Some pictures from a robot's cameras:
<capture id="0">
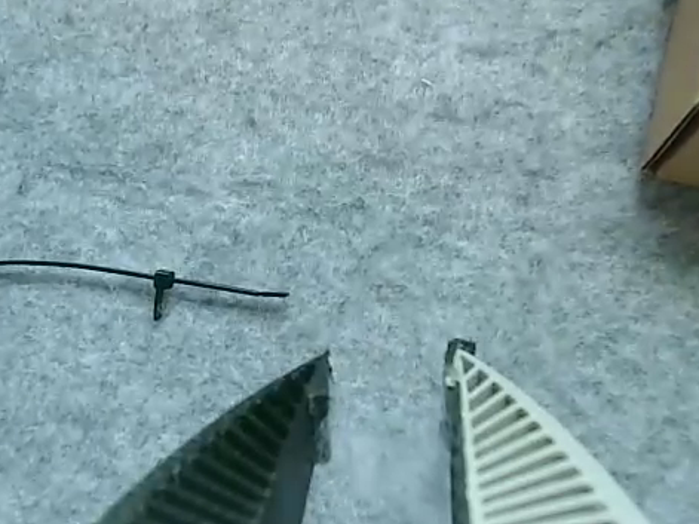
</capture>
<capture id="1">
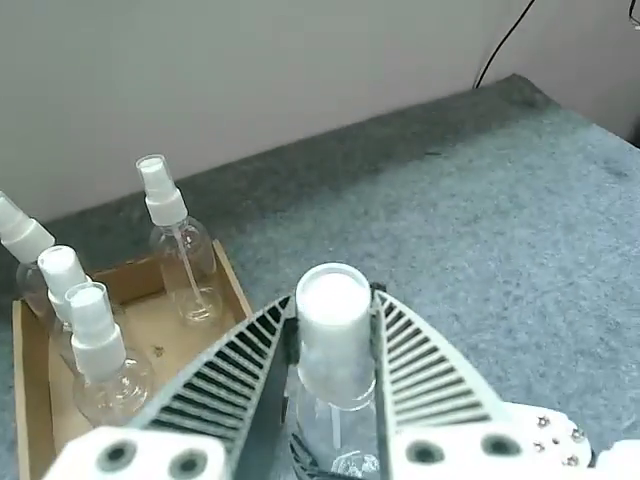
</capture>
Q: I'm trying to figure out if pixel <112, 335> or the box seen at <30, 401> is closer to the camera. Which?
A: Pixel <112, 335>.
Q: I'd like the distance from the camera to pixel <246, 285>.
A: Approximately 393 mm.
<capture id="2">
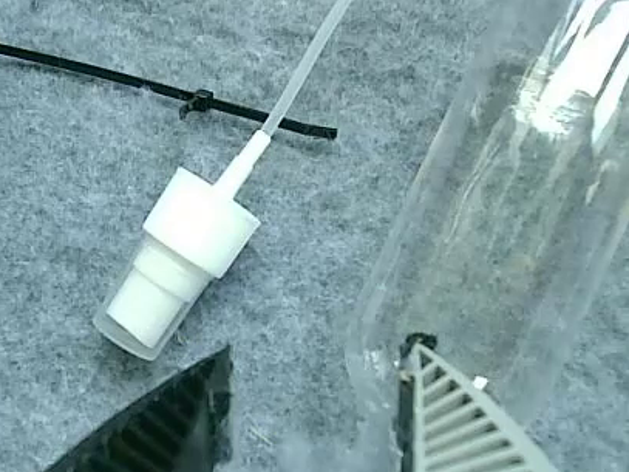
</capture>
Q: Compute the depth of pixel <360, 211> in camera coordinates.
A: Approximately 172 mm.
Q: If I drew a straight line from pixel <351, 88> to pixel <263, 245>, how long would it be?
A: Approximately 45 mm.
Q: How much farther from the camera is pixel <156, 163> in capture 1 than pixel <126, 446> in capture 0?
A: 95 mm.
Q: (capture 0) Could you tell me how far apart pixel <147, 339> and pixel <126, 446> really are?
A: Approximately 29 mm.
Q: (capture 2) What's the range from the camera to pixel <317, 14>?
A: Approximately 182 mm.
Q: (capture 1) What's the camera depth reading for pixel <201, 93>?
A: Approximately 435 mm.
